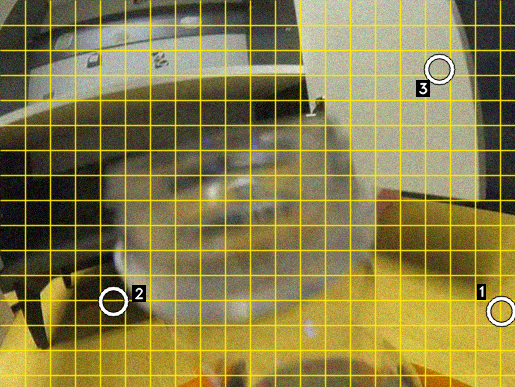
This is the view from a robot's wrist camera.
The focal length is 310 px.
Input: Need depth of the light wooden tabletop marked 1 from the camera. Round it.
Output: around 22cm
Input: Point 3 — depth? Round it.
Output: around 22cm
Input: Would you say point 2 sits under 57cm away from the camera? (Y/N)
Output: Y
